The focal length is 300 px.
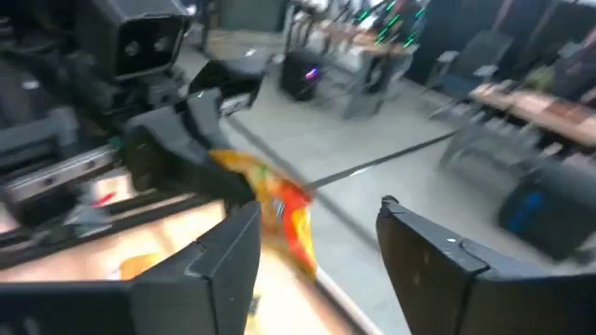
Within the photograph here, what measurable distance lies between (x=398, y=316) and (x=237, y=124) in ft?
6.897

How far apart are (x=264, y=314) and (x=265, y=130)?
246.4 cm

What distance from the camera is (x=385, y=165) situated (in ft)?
9.357

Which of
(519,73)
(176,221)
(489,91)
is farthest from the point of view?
(519,73)

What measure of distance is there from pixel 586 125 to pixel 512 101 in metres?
0.468

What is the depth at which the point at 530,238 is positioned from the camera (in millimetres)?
2226

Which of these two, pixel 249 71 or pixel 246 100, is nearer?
pixel 249 71

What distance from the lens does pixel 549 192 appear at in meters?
2.050

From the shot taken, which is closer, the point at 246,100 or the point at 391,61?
the point at 246,100

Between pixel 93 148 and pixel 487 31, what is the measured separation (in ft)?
15.129

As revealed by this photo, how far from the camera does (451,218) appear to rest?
93.44 inches

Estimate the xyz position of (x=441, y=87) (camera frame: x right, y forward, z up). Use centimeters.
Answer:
(192.6, 399.6, 103.3)

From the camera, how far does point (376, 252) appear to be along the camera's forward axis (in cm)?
191.8

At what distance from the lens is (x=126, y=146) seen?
0.170 metres

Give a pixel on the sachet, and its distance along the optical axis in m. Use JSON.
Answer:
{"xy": [277, 207], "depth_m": 0.171}

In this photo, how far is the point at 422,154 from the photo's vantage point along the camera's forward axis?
10.498 ft

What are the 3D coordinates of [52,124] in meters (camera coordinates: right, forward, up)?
(-0.119, 0.146, 0.020)

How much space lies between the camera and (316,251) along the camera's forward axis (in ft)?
5.971
